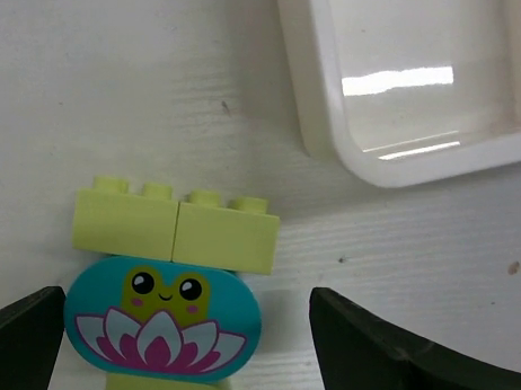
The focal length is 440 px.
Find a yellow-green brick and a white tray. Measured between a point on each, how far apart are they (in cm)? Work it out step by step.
Yellow-green brick: at (118, 222), depth ≈ 13.6 cm
White tray: at (429, 73), depth ≈ 16.1 cm
Offset in the image plane ≈ 12.2 cm
Depth offset = 16.1 − 13.6 = 2.5 cm
Distance = √(offset in the image plane² + depth offset²) = √(12.2² + 2.5²) = 12.5 cm
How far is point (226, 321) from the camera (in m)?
0.143
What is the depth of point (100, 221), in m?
0.135
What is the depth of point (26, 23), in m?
0.156
